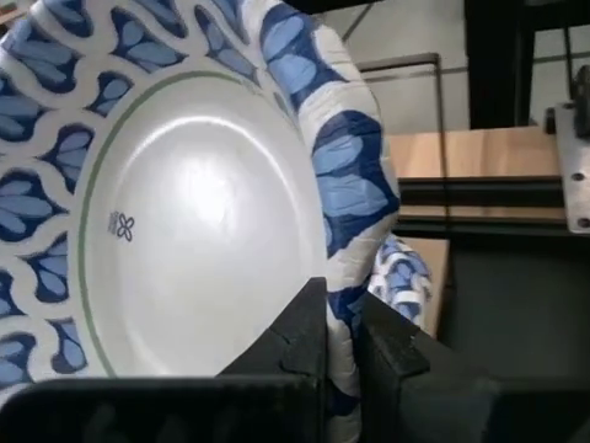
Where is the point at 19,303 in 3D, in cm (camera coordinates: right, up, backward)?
(-12.3, -3.6, -17.5)

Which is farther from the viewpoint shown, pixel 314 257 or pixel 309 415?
pixel 314 257

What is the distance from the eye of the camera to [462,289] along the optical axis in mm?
295

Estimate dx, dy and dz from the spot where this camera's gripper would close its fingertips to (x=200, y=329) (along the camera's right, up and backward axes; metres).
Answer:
(-0.050, -0.025, -0.057)

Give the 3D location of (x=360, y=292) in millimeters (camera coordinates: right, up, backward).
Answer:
(13, -14, -80)

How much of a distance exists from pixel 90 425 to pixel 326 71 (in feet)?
0.246

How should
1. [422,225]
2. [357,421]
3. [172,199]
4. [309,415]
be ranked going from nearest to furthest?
[309,415] < [357,421] < [172,199] < [422,225]

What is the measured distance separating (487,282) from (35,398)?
12.16 inches

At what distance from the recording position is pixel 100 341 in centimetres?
18.5

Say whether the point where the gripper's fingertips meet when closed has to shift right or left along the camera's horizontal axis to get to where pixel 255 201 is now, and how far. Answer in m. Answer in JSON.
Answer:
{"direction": "left", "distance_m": 0.026}

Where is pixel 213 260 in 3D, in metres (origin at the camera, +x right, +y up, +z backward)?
(-0.034, -0.016, -0.165)

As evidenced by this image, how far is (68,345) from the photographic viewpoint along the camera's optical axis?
0.178 meters

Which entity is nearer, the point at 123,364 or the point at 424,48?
the point at 123,364

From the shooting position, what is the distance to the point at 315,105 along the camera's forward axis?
0.279ft

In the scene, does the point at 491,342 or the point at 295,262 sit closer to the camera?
the point at 295,262

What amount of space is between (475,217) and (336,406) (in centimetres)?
28.9

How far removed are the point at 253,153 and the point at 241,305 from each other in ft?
0.194

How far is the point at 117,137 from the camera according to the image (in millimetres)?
187

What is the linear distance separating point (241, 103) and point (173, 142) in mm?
42

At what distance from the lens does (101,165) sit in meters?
0.191

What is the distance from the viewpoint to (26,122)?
0.172m

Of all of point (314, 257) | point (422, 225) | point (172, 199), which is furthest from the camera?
point (422, 225)

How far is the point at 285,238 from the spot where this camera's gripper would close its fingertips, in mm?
40

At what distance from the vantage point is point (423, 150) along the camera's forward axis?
0.449 m

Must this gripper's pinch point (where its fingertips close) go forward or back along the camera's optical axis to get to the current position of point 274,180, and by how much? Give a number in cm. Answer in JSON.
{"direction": "forward", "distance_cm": 3.8}

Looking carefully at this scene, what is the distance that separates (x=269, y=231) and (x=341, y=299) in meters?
0.072

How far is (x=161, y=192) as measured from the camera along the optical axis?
0.182 meters
